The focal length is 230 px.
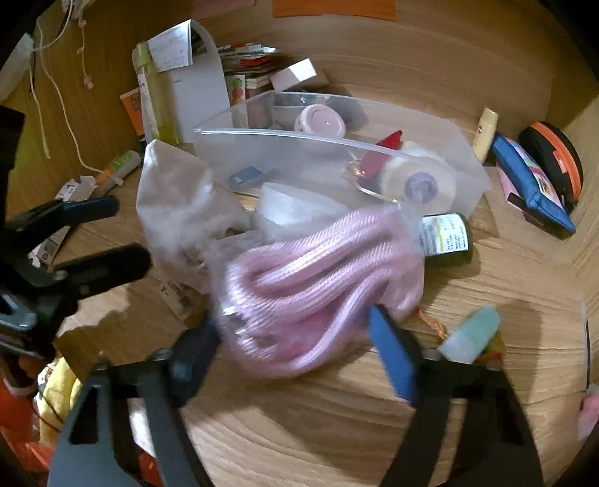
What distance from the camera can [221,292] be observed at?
0.306ft

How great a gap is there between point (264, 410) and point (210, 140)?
21.3 centimetres

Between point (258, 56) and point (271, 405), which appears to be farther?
point (258, 56)

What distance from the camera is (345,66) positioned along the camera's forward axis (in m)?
0.292

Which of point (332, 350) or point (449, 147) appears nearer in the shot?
point (332, 350)

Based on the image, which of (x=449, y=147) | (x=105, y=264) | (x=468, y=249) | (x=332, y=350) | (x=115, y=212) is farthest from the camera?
(x=449, y=147)

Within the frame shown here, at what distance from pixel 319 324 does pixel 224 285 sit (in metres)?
0.046

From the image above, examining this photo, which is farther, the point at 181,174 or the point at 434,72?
the point at 434,72

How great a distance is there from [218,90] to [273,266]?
1.024ft

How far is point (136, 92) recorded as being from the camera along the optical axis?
11.22 inches

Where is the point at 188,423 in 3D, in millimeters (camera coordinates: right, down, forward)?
(-63, 102, 96)

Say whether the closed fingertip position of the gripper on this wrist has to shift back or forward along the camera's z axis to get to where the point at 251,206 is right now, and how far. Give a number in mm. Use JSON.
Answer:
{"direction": "forward", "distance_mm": 91}

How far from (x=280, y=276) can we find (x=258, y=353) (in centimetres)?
3.7

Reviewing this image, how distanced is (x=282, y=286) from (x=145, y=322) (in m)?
0.123

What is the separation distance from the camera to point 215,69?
239 millimetres

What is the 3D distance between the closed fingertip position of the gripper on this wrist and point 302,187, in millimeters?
112

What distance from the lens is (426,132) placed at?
0.761 feet

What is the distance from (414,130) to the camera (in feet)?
0.778

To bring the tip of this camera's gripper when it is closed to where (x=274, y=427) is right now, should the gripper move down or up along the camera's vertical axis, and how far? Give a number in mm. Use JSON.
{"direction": "down", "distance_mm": 61}

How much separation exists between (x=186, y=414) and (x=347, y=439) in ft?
0.306

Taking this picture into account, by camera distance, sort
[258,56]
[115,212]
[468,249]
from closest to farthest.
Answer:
[468,249] < [115,212] < [258,56]

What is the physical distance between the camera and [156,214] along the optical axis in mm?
104

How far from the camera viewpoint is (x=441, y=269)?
160mm

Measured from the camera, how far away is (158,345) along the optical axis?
129mm

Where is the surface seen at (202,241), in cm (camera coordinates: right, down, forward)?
(-4.6, -0.4, 10.9)

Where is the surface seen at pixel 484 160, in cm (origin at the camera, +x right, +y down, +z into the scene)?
(31.7, -15.0, 27.1)

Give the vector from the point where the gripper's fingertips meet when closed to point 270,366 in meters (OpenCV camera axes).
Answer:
(-0.013, 0.019, -0.031)
